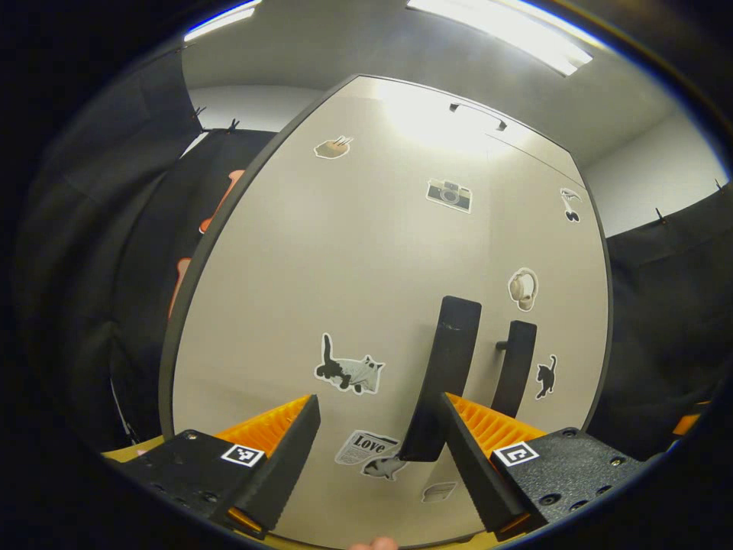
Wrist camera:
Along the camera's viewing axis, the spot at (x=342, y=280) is 193 millimetres out.
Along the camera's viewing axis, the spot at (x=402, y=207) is 223 millimetres out.
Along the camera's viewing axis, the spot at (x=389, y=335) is 182 millimetres out.
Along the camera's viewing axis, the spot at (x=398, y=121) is 278 millimetres out.
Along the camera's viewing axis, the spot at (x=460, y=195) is 238 millimetres out.
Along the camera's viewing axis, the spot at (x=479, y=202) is 239 millimetres out.
